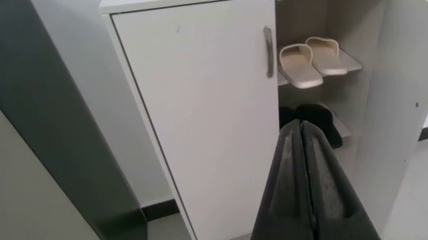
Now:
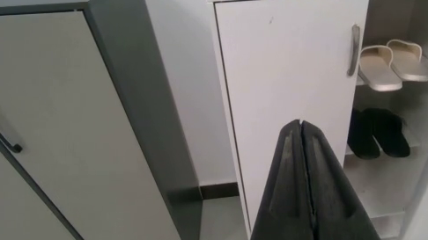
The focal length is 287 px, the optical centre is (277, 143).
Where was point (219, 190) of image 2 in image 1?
[163, 208]
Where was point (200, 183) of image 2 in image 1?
[141, 204]
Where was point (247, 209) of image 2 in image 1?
[192, 225]
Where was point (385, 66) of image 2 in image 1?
[306, 63]
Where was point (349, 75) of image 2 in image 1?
[268, 76]
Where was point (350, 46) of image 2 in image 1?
[265, 47]
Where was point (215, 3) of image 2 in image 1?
[112, 14]
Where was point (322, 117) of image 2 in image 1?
[250, 120]
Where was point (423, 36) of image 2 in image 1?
[339, 31]
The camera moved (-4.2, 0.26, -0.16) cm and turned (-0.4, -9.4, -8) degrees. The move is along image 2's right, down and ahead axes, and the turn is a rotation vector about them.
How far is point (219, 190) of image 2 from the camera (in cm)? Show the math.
Same point in image 1: (163, 208)
Lens distortion: small
Corrected for the turn = (163, 208) rotated by (0.4, 9.4, 8) degrees = (207, 190)
Shift in x = 207 - 219 = -12 px
Pixels from centre = 207 - 277 = -70 px
Depth = (focal length * move right - pixels from centre * move ahead) / shift = (287 * (-4.2) - (-70) * (-0.16)) / (-12) = (-1205.4 - 11.2) / (-12) = -1216.6 / (-12) = 101.4 cm
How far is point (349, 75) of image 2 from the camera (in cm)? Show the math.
Same point in image 1: (268, 76)
Lens distortion: small
Corrected for the turn = (268, 76) rotated by (0.4, 9.4, 8) degrees = (325, 76)
Shift in x = 325 - 349 = -24 px
Pixels from centre = 325 - 277 = 48 px
Depth = (focal length * move right - pixels from centre * move ahead) / shift = (287 * (-4.2) - 48 * (-0.16)) / (-24) = (-1205.4 - (-7.68)) / (-24) = -1197.72 / (-24) = 49.9 cm
